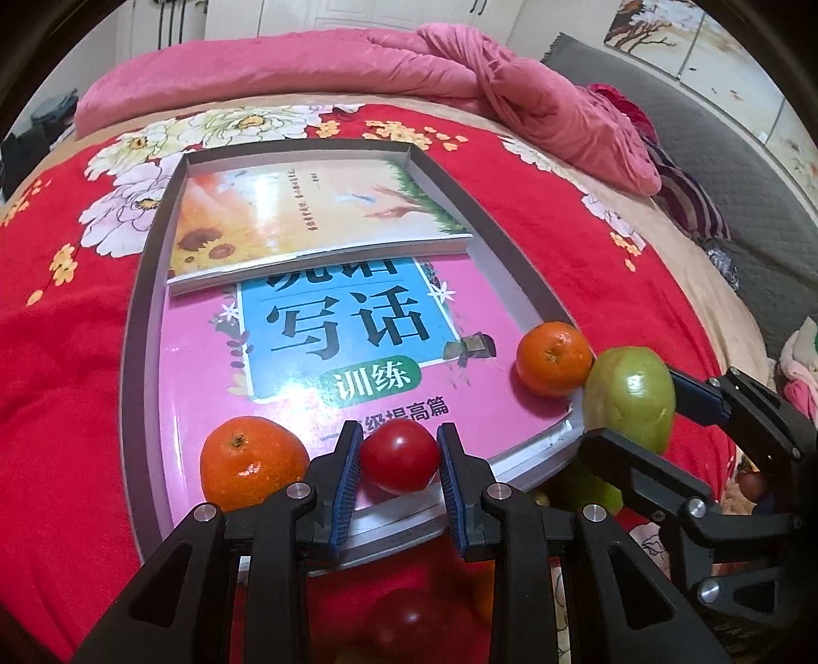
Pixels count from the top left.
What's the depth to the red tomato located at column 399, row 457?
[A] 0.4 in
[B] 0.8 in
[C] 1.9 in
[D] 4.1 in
D
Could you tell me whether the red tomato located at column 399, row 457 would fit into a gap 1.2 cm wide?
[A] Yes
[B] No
B
